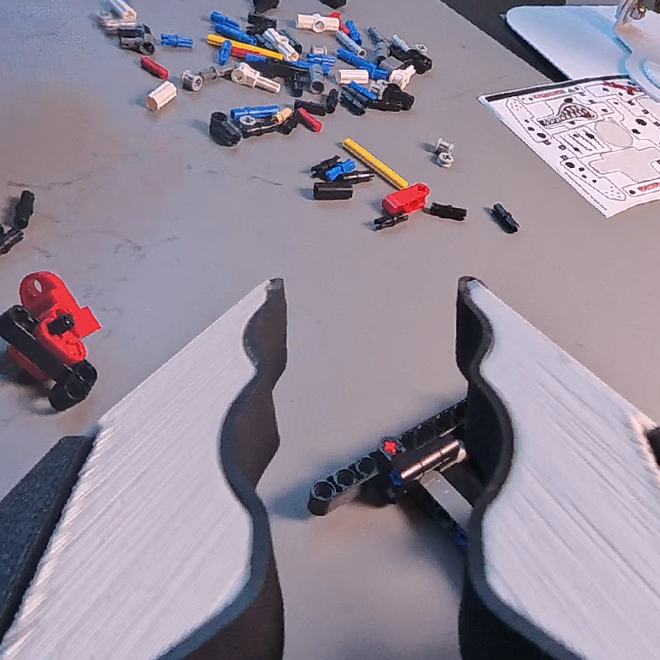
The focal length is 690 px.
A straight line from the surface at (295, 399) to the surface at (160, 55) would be 21.6cm long.
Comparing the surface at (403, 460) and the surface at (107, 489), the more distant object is the surface at (403, 460).
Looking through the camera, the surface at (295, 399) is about 22.8cm away.
